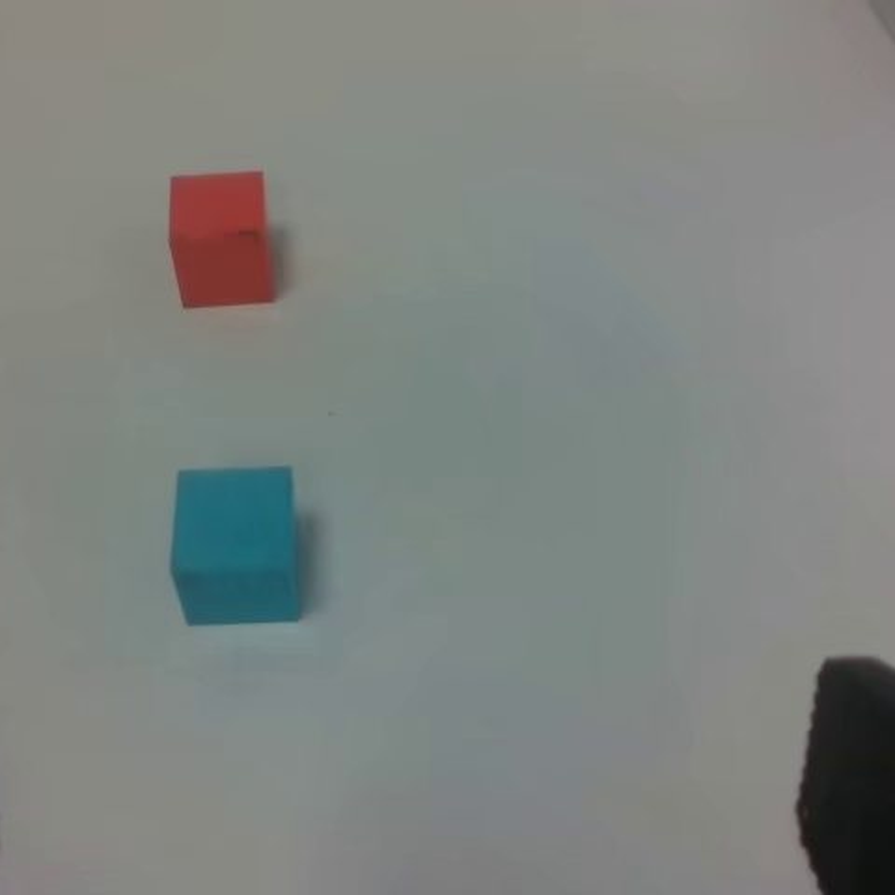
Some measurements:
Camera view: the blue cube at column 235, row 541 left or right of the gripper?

left

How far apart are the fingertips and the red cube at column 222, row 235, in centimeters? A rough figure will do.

35 centimeters

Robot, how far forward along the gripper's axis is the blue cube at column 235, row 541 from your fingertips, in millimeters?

228 millimeters

